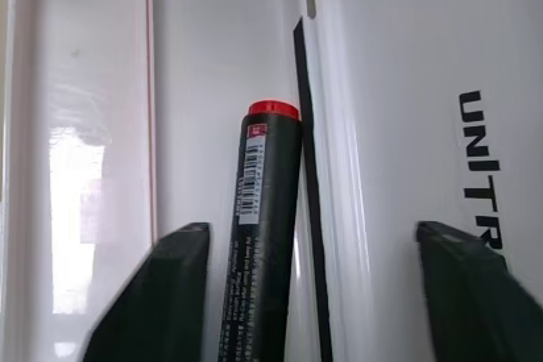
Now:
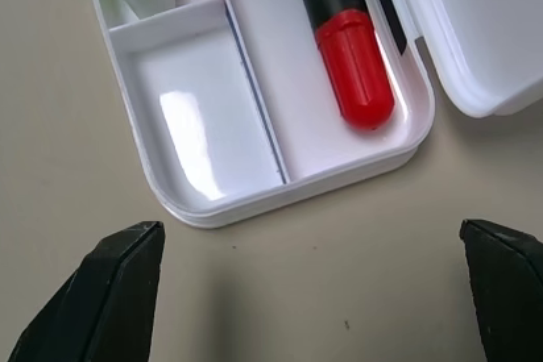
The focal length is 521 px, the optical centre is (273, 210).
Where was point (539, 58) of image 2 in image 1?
out of view
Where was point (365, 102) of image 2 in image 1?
out of view
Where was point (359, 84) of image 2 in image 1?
out of view
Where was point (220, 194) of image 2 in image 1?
out of view
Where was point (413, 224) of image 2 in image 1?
out of view
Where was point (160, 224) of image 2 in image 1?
on the gripper
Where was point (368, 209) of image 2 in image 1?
out of view
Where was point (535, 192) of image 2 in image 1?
out of view
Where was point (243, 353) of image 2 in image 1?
out of view
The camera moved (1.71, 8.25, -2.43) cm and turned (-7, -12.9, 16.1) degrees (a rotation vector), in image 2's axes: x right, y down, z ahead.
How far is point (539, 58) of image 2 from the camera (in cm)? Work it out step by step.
Match in image 1: out of view, so can't triangulate
Depth ≈ 11.3 cm
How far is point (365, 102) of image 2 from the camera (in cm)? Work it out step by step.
Match in image 1: out of view, so can't triangulate
Depth ≈ 14.5 cm
